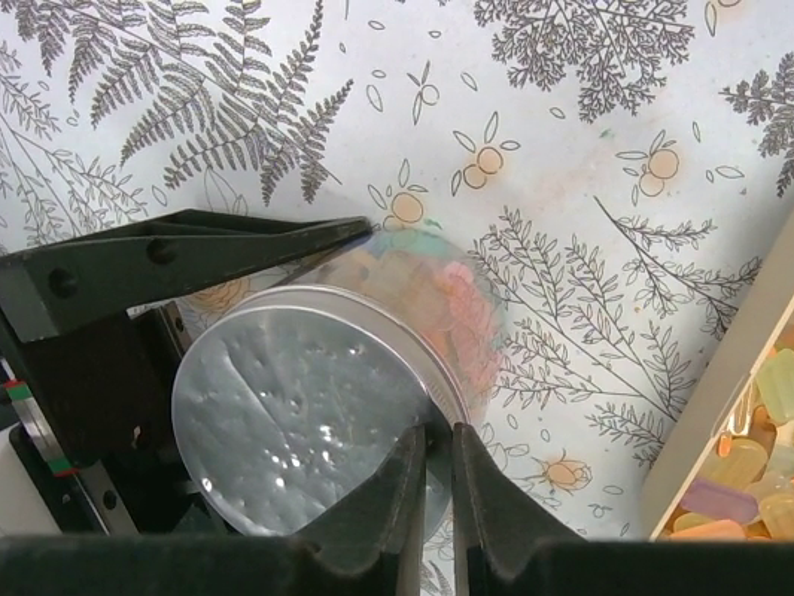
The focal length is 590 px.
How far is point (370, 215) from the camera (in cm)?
23.3
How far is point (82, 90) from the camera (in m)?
0.239
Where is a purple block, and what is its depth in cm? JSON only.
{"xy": [714, 499], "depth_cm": 22.8}
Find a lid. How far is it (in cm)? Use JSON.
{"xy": [297, 394], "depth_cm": 15.3}
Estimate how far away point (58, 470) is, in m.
0.166
